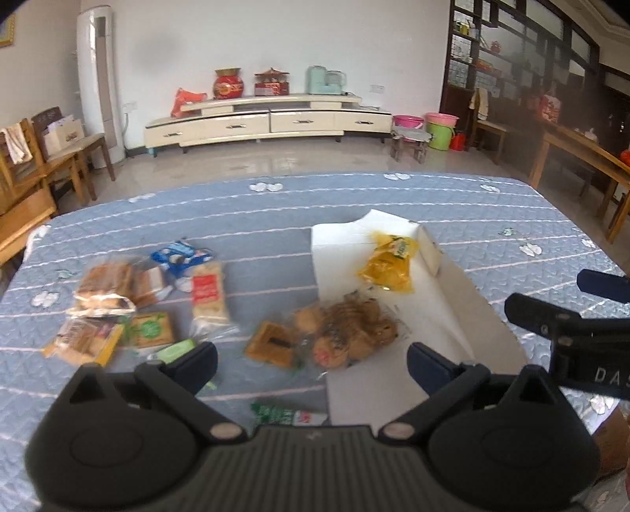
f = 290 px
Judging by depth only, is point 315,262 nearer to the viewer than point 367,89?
Yes
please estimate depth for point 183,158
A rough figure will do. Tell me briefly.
I'd say 2009 mm.
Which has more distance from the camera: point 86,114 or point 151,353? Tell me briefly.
It would be point 86,114.
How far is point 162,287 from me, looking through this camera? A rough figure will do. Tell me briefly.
Maybe 302 mm.
